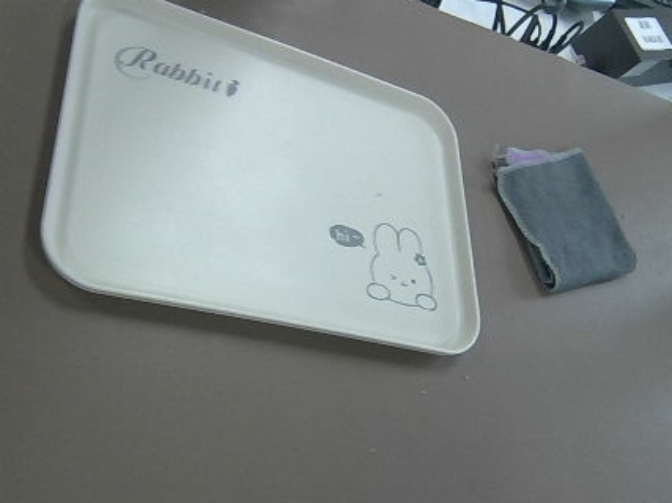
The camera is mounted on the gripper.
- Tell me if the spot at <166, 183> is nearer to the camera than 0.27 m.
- Nope.
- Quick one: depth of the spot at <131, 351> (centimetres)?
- The depth is 39.4 cm.
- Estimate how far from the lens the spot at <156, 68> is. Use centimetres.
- About 48.3 cm from the camera.
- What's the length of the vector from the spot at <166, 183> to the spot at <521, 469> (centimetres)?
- About 30.8 cm, straight-line.
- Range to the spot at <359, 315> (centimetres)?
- Around 48.7 cm.
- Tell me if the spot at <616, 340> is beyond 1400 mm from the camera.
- Nope.
